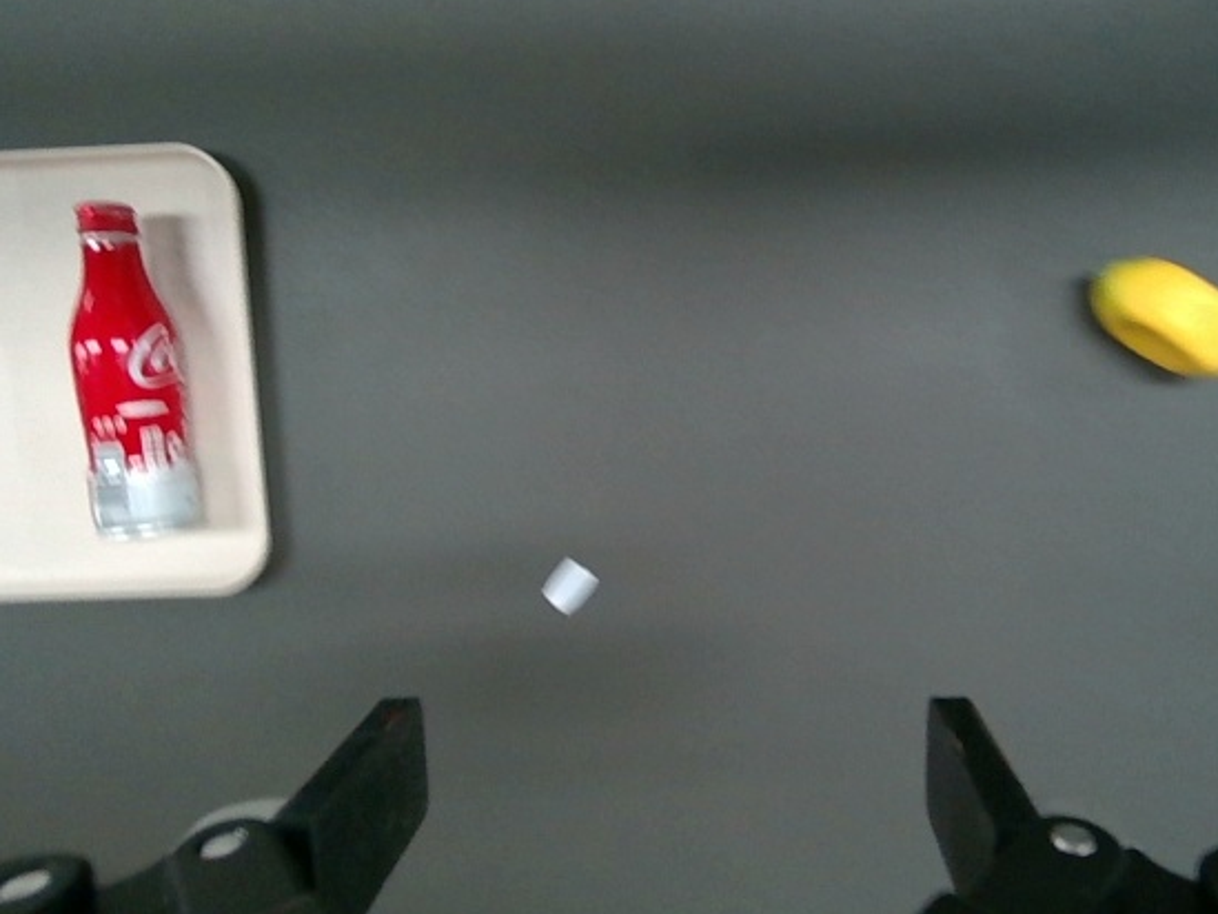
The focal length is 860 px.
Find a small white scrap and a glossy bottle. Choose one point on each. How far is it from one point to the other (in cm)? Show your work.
Small white scrap: pixel (569, 586), depth ≈ 51.7 cm
Glossy bottle: pixel (129, 373), depth ≈ 48.4 cm
Gap in the image plane ≈ 27.7 cm
Depth gap = 51.7 - 48.4 = 3.3 cm
Straight-line distance = √(gap in the image plane² + depth gap²) = √(27.7² + 3.3²) = 27.9 cm
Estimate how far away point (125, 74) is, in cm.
50.0
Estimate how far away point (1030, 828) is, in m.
0.099
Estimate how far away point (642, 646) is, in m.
0.519
